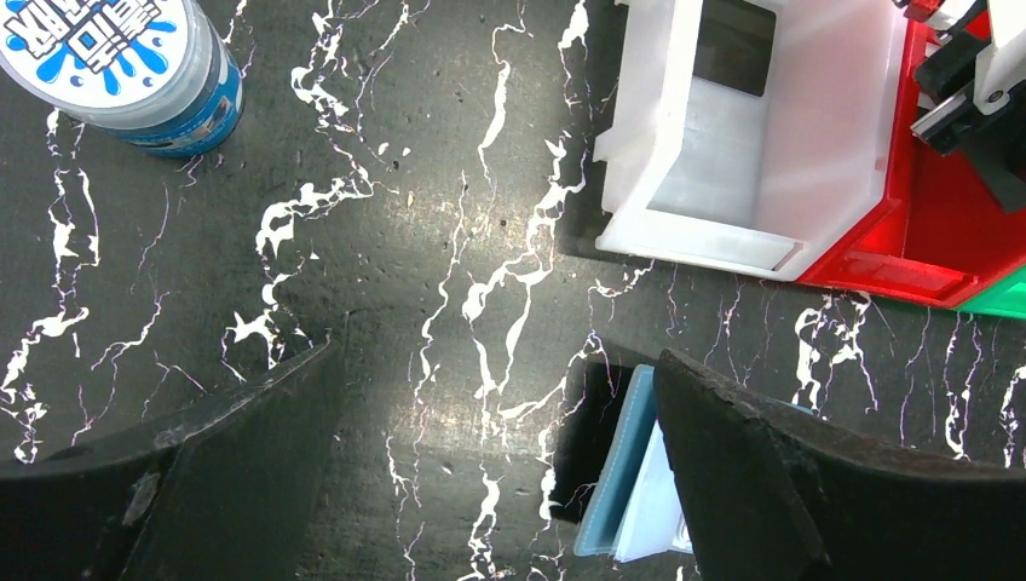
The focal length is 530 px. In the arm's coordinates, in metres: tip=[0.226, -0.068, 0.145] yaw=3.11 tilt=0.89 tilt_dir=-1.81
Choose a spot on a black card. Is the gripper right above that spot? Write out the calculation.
Black card: at (733, 47)
Spot straight below the gripper: (436, 326)
Gap right in the picture ≈ 0.176 m
Gap up in the picture ≈ 0.165 m
Picture right, in the arm's axes = (cos(yaw), sin(yaw)) = (cos(3.11), sin(3.11)) = (-1.000, 0.032)
Picture up, in the arm's axes = (-sin(yaw), cos(yaw)) = (-0.032, -1.000)
Move = gap right × picture right + gap up × picture up = 0.176 × (-1.000, 0.032) + 0.165 × (-0.032, -1.000) = (-0.181, -0.159) m
Target = tip + move = (0.226, -0.068) + (-0.181, -0.159) = (0.045, -0.227) m
Length of the move = √((-0.181)² + (-0.159)²) = 0.241 m
Lined up (within 0.02 m)? 0.241 ≥ 0.02, so no
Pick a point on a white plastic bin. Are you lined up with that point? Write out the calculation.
White plastic bin: at (701, 236)
Spot straight below the gripper: (436, 326)
Gap right in the picture ≈ 0.128 m
Gap up in the picture ≈ 0.047 m
Picture right, in the arm's axes = (cos(yaw), sin(yaw)) = (cos(3.11), sin(3.11)) = (-1.000, 0.032)
Picture up, in the arm's axes = (-sin(yaw), cos(yaw)) = (-0.032, -1.000)
Move = gap right × picture right + gap up × picture up = 0.128 × (-1.000, 0.032) + 0.047 × (-0.032, -1.000) = (-0.130, -0.043) m
Target = tip + move = (0.226, -0.068) + (-0.130, -0.043) = (0.096, -0.111) m
Length of the move = √((-0.130)² + (-0.043)²) = 0.137 m
Lined up (within 0.02 m)? 0.137 ≥ 0.02, so no
